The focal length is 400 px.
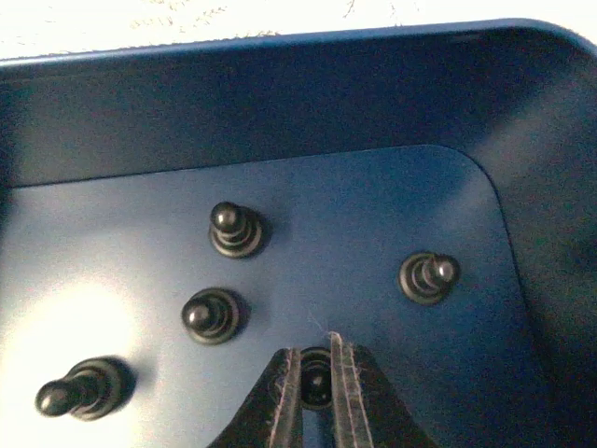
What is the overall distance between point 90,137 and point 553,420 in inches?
5.67

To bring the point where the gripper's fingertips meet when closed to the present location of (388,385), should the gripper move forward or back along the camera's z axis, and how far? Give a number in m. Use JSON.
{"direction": "back", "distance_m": 0.023}

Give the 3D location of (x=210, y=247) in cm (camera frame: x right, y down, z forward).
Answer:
(-2.6, 0.7, 12.1)

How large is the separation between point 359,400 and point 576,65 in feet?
0.251

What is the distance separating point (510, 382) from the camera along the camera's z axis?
0.363 feet

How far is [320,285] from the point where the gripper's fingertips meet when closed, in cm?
2.9

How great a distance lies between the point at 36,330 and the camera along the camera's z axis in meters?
0.115

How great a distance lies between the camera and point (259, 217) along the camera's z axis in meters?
0.123

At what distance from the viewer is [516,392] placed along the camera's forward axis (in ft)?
0.360

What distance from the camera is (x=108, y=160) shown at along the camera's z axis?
11.3 cm

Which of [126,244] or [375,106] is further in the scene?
[126,244]

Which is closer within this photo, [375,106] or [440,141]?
[375,106]

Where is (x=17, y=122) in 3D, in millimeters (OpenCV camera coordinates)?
(-61, -22, 89)

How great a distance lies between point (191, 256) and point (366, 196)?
56mm

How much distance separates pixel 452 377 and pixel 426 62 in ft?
0.276

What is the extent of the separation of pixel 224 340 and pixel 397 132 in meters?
0.078

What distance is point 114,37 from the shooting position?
142 millimetres

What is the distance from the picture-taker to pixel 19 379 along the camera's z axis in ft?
0.366

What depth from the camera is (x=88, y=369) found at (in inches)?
4.17

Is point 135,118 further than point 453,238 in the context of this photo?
No

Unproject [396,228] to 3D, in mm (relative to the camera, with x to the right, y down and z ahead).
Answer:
(30, 1, 122)

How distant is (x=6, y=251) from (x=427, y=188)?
0.128 m

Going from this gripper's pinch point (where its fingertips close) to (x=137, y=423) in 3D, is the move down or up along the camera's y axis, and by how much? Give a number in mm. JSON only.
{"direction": "down", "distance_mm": 19}

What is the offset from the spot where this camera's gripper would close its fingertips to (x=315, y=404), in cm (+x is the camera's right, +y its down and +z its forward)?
(-0.2, 0.8, 0.0)

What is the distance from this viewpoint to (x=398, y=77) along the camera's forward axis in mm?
88
